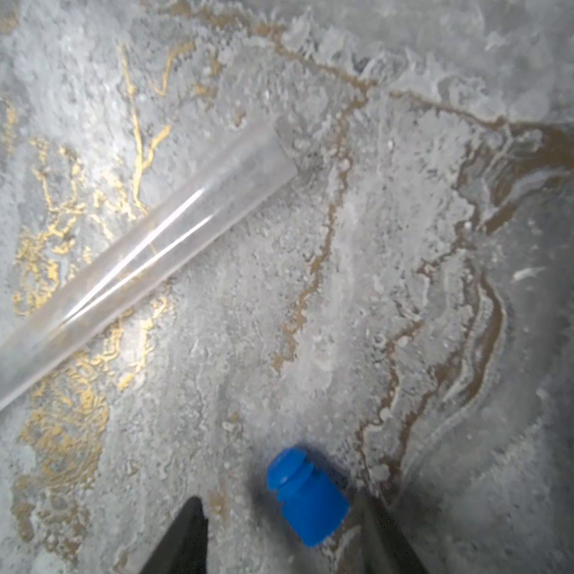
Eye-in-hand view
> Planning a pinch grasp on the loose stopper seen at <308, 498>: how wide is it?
To grasp the loose stopper seen at <308, 498>, the gripper must open about 1.6 centimeters.
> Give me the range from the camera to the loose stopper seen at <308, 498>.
In this image, the depth of the loose stopper seen at <308, 498> is roughly 10.0 centimeters.
